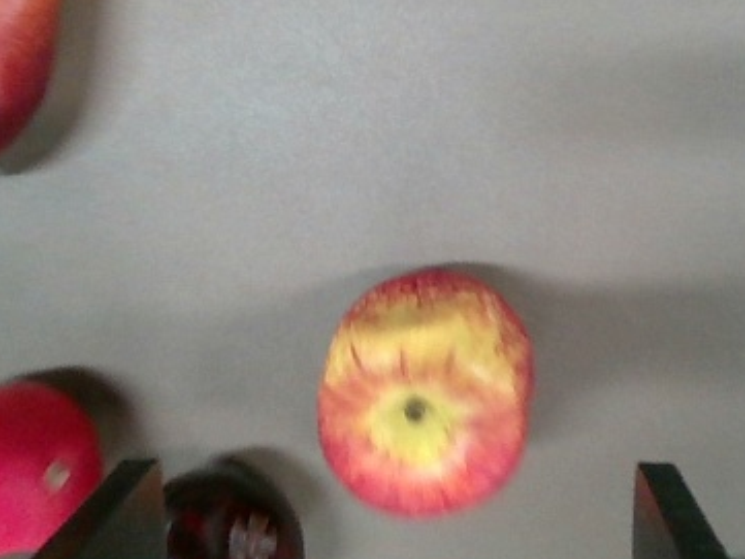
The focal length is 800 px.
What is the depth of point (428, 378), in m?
0.23
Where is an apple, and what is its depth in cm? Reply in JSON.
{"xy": [426, 390], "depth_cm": 23.2}
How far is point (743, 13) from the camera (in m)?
0.27
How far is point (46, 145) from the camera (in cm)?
30.3
